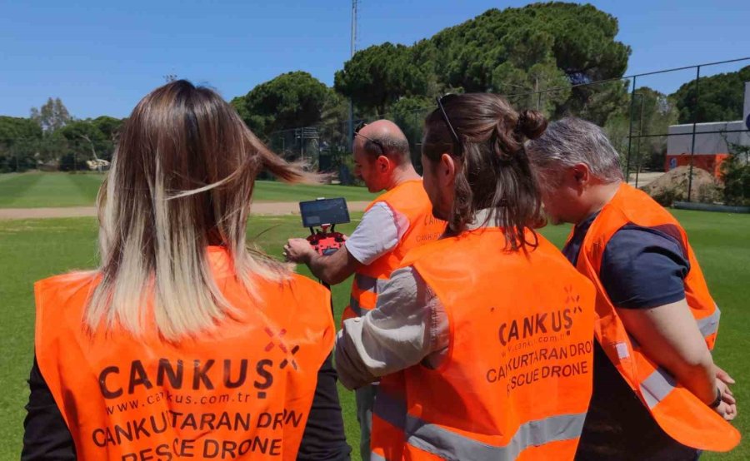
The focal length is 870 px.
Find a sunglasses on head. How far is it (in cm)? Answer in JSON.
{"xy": [448, 123], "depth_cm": 167.6}
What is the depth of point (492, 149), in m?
1.658
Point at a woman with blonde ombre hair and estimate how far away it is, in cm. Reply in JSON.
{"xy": [185, 309], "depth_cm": 142.6}
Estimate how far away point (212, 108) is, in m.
1.520
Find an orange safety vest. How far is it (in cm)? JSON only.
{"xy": [187, 374], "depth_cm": 141.6}
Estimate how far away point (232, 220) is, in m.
1.539
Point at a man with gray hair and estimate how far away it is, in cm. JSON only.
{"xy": [637, 305], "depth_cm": 178.8}
